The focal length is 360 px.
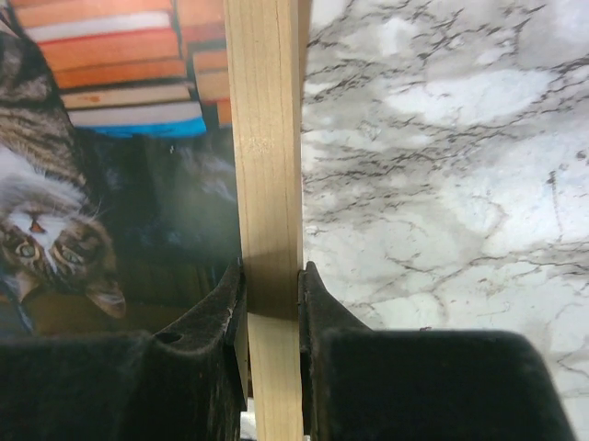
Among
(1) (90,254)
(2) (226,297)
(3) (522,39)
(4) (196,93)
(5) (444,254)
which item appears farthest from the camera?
(1) (90,254)

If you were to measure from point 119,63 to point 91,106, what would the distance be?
3.2 centimetres

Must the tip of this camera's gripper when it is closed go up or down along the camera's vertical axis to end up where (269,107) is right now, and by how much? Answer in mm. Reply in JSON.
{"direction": "up", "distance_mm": 56}

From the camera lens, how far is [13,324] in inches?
11.86

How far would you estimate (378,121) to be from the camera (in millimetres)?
189

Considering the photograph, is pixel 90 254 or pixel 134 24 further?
pixel 90 254

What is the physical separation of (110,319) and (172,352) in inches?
10.95

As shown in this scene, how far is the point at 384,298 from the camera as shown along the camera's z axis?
0.777 feet

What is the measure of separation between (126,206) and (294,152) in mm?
159

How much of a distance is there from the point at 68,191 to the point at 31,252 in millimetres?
68

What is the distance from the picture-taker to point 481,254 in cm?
21.3

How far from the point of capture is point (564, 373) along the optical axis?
0.791ft

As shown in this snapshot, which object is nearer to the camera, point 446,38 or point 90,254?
point 446,38

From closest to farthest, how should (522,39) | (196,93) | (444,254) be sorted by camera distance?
(522,39) < (196,93) < (444,254)

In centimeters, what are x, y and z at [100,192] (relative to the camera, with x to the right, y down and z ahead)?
(-12.7, -2.0, 23.1)

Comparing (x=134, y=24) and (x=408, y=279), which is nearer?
(x=134, y=24)

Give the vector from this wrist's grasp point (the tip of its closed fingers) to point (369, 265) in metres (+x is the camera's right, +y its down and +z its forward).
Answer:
(0.051, 0.007, 0.079)

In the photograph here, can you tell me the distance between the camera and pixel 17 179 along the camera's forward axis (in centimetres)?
23.6

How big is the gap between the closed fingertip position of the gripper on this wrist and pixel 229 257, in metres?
0.096

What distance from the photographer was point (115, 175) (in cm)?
22.3

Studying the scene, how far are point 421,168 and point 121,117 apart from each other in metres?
0.172

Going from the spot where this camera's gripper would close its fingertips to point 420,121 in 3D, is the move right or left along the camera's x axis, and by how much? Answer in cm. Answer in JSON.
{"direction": "right", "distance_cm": 6.9}

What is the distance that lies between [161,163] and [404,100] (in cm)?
14.2

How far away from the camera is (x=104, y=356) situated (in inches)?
1.29

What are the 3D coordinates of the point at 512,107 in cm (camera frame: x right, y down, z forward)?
(10.6, -5.7, 17.7)

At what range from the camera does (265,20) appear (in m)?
0.105

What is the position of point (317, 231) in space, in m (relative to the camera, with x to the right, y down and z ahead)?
(0.012, 0.005, 0.223)
